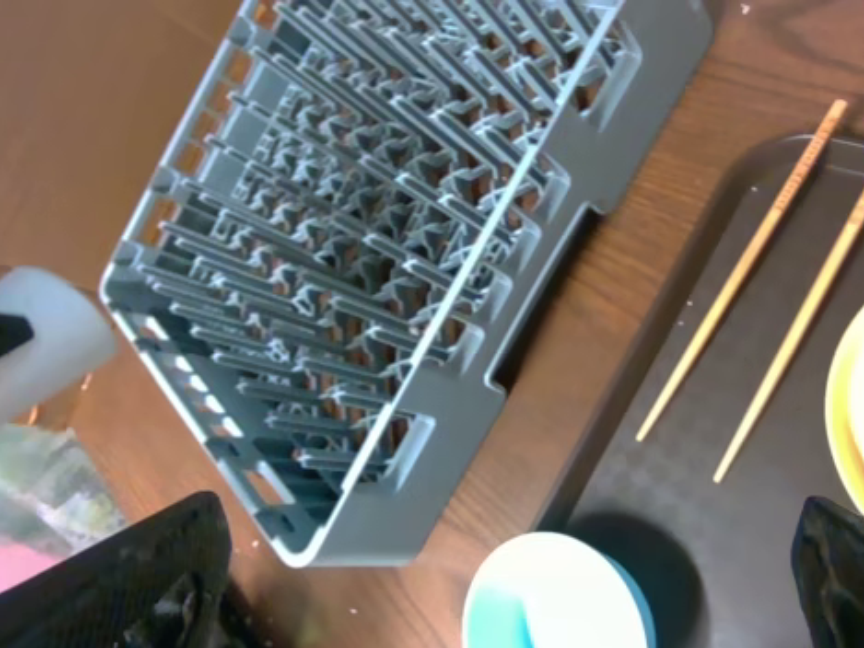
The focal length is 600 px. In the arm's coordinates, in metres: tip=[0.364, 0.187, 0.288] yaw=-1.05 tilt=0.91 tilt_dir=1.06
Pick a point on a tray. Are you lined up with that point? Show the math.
Tray: at (682, 527)
Spot straight below the gripper: (797, 530)
Error right in the picture ≈ -0.064 m
Error up in the picture ≈ 0.002 m
Picture right, in the arm's axes = (cos(yaw), sin(yaw)) = (cos(-1.05), sin(-1.05)) = (0.498, -0.867)
Picture up, in the arm's axes = (-sin(yaw), cos(yaw)) = (0.867, 0.498)
Move = error right * picture right + error up * picture up = -0.064 * (0.498, -0.867) + 0.002 * (0.867, 0.498) = (-0.030, 0.056) m
Goal = tip + move = (0.364, 0.187) + (-0.030, 0.056) = (0.334, 0.243) m
Length of the move = sqrt((-0.030)^2 + 0.056^2) = 0.064 m
Lined up (within 0.02 m)? 0.064 >= 0.02, so no
